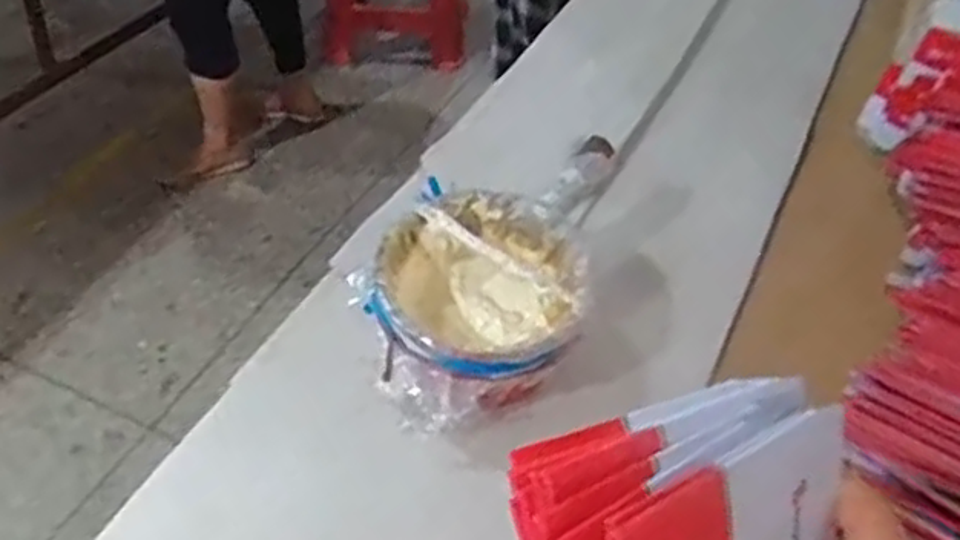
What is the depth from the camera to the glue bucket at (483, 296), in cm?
81.5
